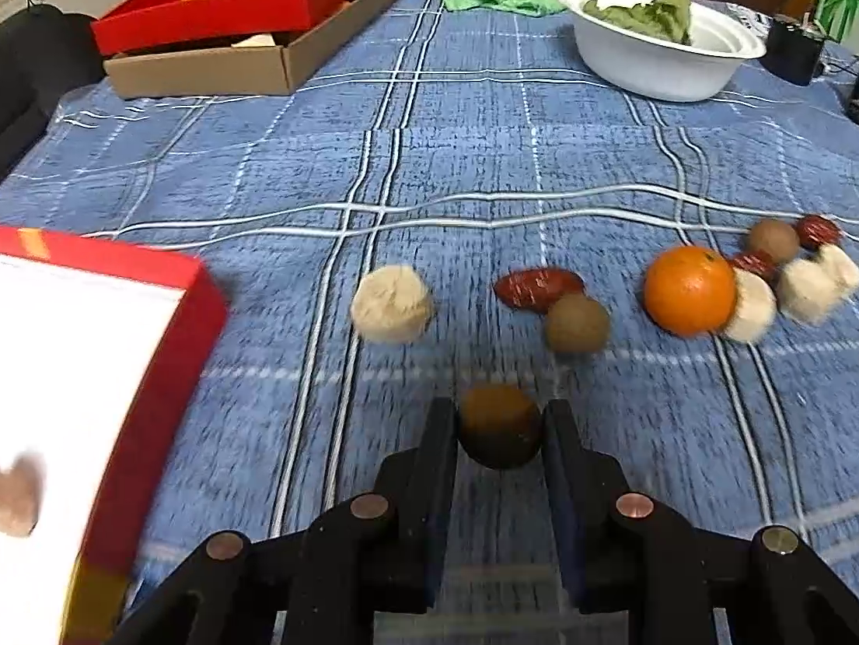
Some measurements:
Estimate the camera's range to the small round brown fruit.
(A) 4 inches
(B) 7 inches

(A) 4 inches

